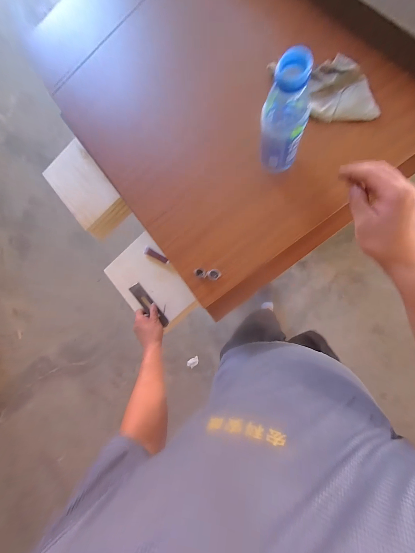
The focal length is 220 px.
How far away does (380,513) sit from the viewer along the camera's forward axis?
0.175 m

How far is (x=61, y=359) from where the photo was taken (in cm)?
166.5

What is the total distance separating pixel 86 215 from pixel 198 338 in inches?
39.90

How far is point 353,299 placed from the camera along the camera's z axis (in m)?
1.314

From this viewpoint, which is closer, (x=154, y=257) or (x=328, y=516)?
(x=328, y=516)

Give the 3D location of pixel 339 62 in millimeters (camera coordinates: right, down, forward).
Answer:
(251, -407, 425)

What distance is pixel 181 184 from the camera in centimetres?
51.1

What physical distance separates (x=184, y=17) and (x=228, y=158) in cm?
31.5

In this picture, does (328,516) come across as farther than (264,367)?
No

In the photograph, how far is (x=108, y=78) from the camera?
521 mm

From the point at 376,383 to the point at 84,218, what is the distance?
1.657m

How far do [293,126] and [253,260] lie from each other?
24.1 cm

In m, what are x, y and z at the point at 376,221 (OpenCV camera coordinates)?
(0.213, -0.070, 0.282)

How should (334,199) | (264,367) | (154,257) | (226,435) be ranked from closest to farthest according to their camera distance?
1. (226,435)
2. (264,367)
3. (334,199)
4. (154,257)

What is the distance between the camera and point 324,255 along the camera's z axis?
1327mm

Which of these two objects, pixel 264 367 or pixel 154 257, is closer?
pixel 264 367

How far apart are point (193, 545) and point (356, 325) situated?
1.465 meters

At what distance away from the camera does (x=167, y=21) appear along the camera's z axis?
495 millimetres

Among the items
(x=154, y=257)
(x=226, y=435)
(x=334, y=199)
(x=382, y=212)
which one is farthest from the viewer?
(x=154, y=257)

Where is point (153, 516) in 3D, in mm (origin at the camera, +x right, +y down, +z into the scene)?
(-43, 190, 177)

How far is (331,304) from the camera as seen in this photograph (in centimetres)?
135.7

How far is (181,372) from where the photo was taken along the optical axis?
1.498 metres

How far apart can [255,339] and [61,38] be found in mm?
900
